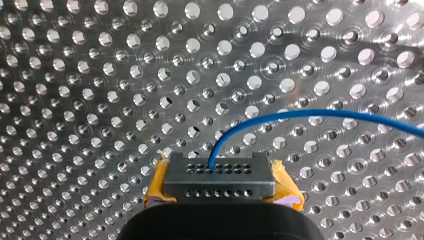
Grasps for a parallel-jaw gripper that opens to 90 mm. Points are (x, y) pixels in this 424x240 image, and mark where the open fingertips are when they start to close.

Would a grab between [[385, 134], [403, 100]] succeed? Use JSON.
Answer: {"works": false, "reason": "slips"}

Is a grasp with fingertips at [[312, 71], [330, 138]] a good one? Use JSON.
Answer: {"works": true}

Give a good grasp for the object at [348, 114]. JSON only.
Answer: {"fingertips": [[314, 127], [329, 79]]}

